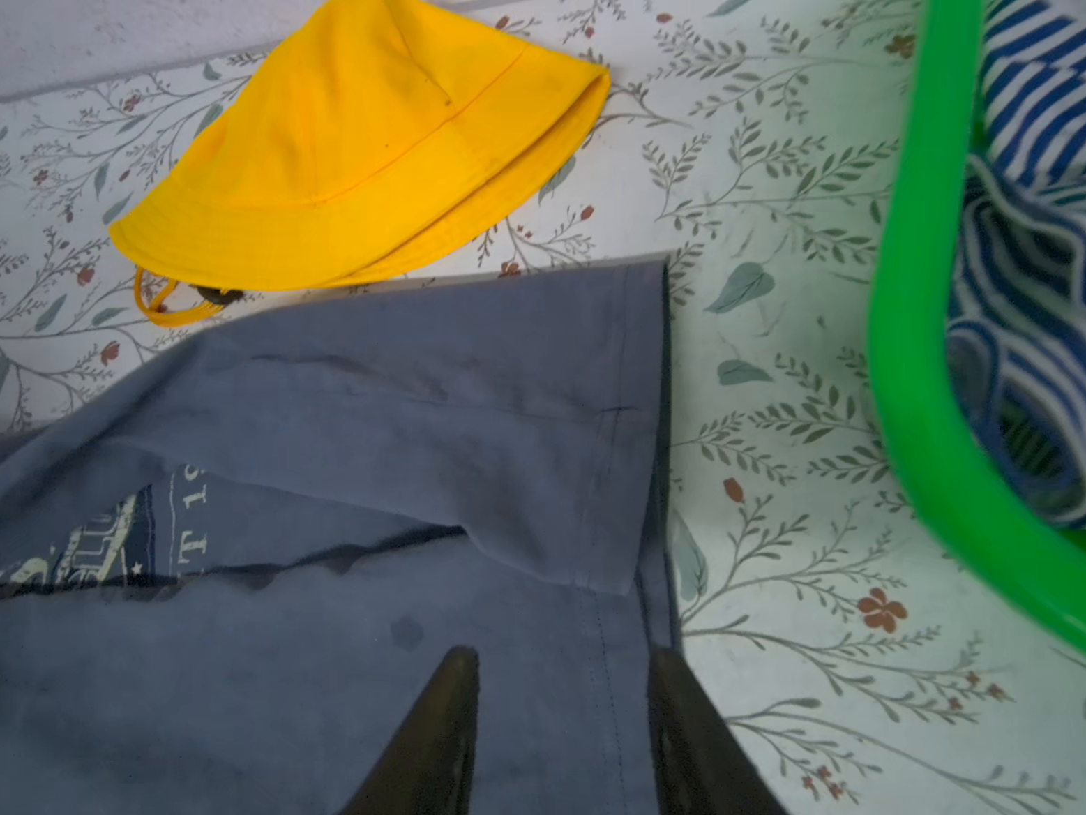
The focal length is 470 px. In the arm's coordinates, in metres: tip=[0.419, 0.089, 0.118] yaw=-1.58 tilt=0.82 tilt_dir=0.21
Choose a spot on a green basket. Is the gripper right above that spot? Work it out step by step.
Green basket: at (1081, 582)
Spot straight below the gripper: (622, 632)
Offset right in the picture ≈ 0.095 m
Offset up in the picture ≈ 0.018 m
Picture right, in the arm's axes = (cos(yaw), sin(yaw)) = (cos(-1.58), sin(-1.58)) = (-0.009, -1.000)
Picture up, in the arm's axes = (-sin(yaw), cos(yaw)) = (1.000, -0.009)
Move = offset right × picture right + offset up × picture up = 0.095 × (-0.009, -1.000) + 0.018 × (1.000, -0.009) = (0.017, -0.095) m
New position = tip + move = (0.419, 0.089) + (0.017, -0.095) = (0.436, -0.006) m
Length of the move = √(0.017² + (-0.095)²) = 0.097 m
Lined up (within 0.02 m)? 0.097 ≥ 0.02, so no
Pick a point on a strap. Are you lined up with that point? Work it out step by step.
Strap: at (165, 318)
Spot straight below the gripper: (622, 632)
Offset right in the picture ≈ -0.287 m
Offset up in the picture ≈ 0.167 m
Picture right, in the arm's axes = (cos(yaw), sin(yaw)) = (cos(-1.58), sin(-1.58)) = (-0.009, -1.000)
Picture up, in the arm's axes = (-sin(yaw), cos(yaw)) = (1.000, -0.009)
Move = offset right × picture right + offset up × picture up = -0.287 × (-0.009, -1.000) + 0.167 × (1.000, -0.009) = (0.170, 0.285) m
New position = tip + move = (0.419, 0.089) + (0.170, 0.285) = (0.589, 0.374) m
Length of the move = √(0.170² + 0.285²) = 0.332 m
Lined up (within 0.02 m)? 0.332 ≥ 0.02, so no
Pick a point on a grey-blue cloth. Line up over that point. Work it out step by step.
Grey-blue cloth: at (193, 580)
Spot straight below the gripper: (622, 632)
Offset right in the picture ≈ -0.213 m
Offset up in the picture ≈ 0.018 m
Picture right, in the arm's axes = (cos(yaw), sin(yaw)) = (cos(-1.58), sin(-1.58)) = (-0.009, -1.000)
Picture up, in the arm's axes = (-sin(yaw), cos(yaw)) = (1.000, -0.009)
Move = offset right × picture right + offset up × picture up = -0.213 × (-0.009, -1.000) + 0.018 × (1.000, -0.009) = (0.020, 0.213) m
New position = tip + move = (0.419, 0.089) + (0.020, 0.213) = (0.439, 0.302) m
Length of the move = √(0.020² + 0.213²) = 0.214 m
Already lined up (within 0.02 m)? 0.214 ≥ 0.02, so no
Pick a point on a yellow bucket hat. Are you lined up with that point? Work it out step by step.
Yellow bucket hat: at (402, 120)
Spot straight below the gripper: (622, 632)
Offset right in the picture ≈ -0.111 m
Offset up in the picture ≈ 0.249 m
Picture right, in the arm's axes = (cos(yaw), sin(yaw)) = (cos(-1.58), sin(-1.58)) = (-0.009, -1.000)
Picture up, in the arm's axes = (-sin(yaw), cos(yaw)) = (1.000, -0.009)
Move = offset right × picture right + offset up × picture up = -0.111 × (-0.009, -1.000) + 0.249 × (1.000, -0.009) = (0.250, 0.109) m
New position = tip + move = (0.419, 0.089) + (0.250, 0.109) = (0.669, 0.198) m
Length of the move = √(0.250² + 0.109²) = 0.273 m
Lined up (within 0.02 m)? 0.273 ≥ 0.02, so no
